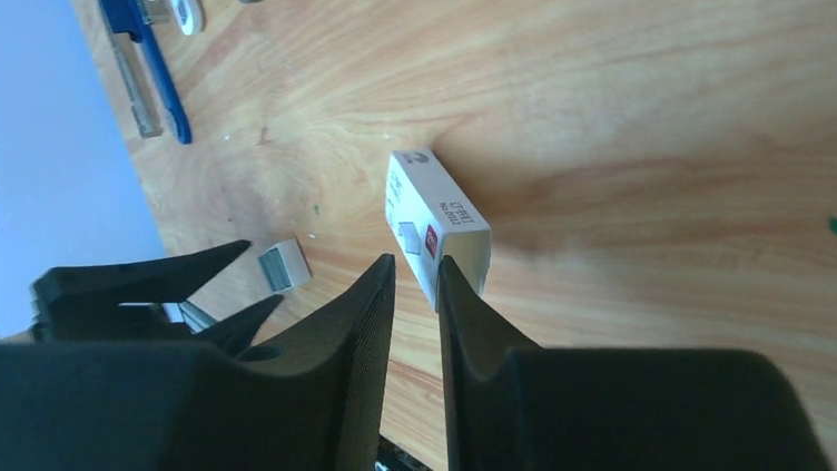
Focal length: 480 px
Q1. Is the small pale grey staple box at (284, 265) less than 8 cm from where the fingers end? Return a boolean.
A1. false

